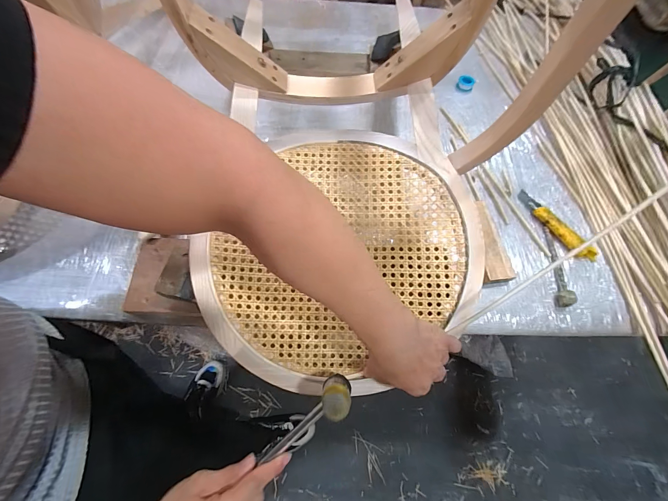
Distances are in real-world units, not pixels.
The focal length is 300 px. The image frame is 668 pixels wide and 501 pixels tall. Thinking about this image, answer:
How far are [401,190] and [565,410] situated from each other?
4.072 feet

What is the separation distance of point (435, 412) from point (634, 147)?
982 millimetres

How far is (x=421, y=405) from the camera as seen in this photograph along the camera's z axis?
1136 mm

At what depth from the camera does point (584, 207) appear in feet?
2.06

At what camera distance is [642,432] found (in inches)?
45.49

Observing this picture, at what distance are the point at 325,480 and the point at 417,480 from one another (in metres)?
0.32

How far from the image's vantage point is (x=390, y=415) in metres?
1.13

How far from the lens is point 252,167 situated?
20.5cm

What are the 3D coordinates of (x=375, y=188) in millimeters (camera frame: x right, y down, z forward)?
(70, -105, 515)

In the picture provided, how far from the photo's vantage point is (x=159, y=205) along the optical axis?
185mm

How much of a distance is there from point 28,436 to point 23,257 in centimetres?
38.3

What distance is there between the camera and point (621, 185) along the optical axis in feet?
2.05

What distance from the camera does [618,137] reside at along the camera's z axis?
66.3cm

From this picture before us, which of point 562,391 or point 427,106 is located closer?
point 427,106

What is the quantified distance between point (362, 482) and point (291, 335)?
0.89 m

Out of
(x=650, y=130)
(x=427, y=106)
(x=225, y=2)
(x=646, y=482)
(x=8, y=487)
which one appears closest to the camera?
(x=8, y=487)

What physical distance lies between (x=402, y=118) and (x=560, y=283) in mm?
490

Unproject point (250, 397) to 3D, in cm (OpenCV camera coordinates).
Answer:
(-31.4, 55.2, 114.0)

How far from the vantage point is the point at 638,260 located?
57.0 centimetres

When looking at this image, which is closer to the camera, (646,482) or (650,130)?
(650,130)

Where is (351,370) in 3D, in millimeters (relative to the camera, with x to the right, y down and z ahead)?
(27, 185, 467)

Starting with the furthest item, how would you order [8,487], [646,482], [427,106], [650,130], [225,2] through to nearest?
[646,482]
[225,2]
[650,130]
[427,106]
[8,487]

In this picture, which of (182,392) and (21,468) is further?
(182,392)
